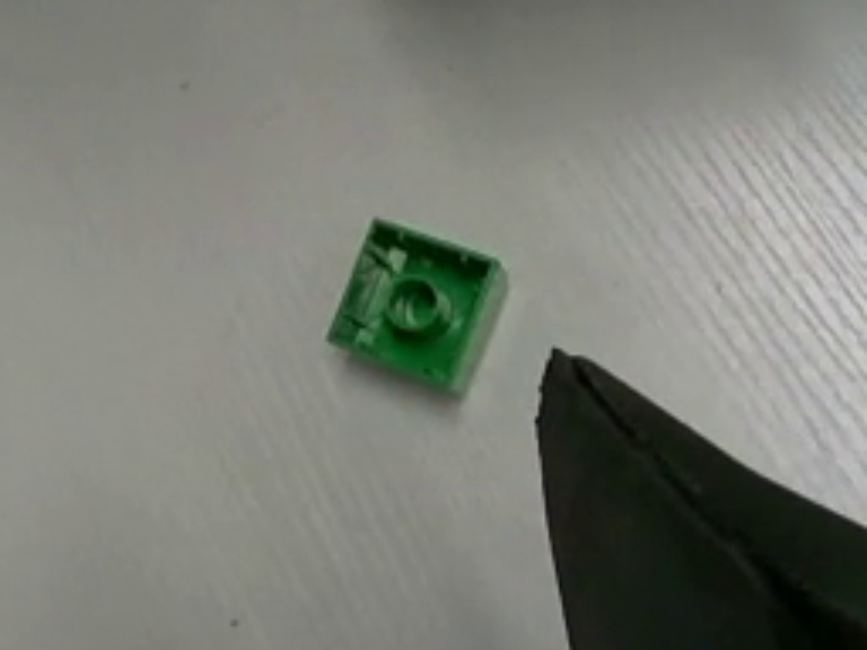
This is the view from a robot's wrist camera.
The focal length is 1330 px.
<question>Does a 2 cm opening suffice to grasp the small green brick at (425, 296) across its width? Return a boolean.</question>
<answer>False</answer>
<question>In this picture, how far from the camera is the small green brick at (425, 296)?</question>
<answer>It's about 32.0 cm away.</answer>
